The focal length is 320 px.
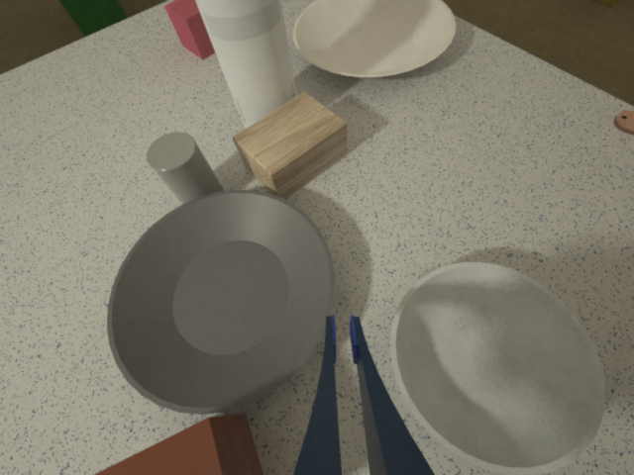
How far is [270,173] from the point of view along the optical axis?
0.715 feet

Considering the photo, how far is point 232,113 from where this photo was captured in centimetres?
30.3

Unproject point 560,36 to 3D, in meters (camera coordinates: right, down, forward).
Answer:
(1.039, -0.861, 1.347)

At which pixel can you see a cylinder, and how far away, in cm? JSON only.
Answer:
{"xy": [182, 166], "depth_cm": 20.5}

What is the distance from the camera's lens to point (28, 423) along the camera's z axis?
0.628 feet

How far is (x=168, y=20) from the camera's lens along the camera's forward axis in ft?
1.291

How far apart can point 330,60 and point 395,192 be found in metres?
0.167

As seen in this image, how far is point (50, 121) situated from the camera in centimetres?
32.3

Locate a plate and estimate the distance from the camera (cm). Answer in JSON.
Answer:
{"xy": [220, 302], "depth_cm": 21.2}

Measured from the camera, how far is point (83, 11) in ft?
4.702

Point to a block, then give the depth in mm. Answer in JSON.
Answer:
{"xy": [292, 144], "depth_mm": 228}

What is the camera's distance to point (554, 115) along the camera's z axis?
0.870 ft

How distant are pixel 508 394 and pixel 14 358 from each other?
0.309m

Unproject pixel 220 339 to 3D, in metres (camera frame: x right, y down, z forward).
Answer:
(-0.061, 0.065, 0.200)

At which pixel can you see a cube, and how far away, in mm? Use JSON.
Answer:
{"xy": [190, 27], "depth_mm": 318}

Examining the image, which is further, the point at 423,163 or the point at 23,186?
the point at 23,186

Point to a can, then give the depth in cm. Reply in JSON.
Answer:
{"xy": [252, 53], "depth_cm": 21.0}

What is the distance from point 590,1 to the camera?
1.438 meters

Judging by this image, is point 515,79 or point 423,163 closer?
point 423,163

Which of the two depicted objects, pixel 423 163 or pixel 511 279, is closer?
pixel 511 279

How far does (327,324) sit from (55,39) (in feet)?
7.901

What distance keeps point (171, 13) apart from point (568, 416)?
0.452 m
